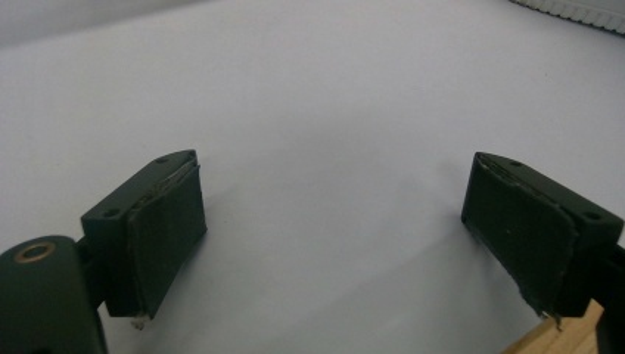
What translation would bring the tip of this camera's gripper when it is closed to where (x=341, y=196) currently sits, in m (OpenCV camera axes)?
(0.005, 0.011, 0.000)

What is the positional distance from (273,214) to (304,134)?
3.5 cm

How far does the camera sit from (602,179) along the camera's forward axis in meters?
0.12

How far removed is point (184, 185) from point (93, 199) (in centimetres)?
5.0

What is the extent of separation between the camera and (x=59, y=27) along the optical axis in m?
0.16

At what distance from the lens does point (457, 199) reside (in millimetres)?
108

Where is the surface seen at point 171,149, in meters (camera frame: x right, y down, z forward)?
(-0.052, -0.010, 0.118)

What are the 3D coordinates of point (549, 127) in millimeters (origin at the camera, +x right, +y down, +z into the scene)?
(95, -20, 128)

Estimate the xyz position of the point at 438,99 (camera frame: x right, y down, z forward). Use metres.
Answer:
(0.053, -0.033, 0.135)

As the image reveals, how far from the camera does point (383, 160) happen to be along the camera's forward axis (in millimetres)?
117

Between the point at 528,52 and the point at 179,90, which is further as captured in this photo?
the point at 528,52

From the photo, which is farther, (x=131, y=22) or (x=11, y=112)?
(x=131, y=22)

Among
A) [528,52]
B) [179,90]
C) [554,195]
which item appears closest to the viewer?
[554,195]

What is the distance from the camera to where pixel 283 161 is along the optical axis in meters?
0.12

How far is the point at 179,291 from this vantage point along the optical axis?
90mm

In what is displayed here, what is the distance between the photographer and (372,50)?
0.15 meters

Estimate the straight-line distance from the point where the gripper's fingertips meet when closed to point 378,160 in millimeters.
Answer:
21

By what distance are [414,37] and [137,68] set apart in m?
0.13

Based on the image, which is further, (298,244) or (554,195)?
(298,244)

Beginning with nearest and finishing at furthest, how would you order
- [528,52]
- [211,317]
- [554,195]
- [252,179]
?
[554,195]
[211,317]
[252,179]
[528,52]

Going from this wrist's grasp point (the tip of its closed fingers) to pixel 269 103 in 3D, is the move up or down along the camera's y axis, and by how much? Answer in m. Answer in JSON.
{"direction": "up", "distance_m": 0.025}

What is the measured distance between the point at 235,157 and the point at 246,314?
2.15 inches

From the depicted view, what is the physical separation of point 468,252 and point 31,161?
0.498 feet

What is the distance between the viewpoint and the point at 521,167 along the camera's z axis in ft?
0.24

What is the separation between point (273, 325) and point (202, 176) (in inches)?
2.16

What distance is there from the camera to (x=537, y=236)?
2.46 inches

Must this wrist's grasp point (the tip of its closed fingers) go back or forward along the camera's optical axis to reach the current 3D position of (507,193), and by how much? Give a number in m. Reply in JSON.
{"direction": "back", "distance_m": 0.038}
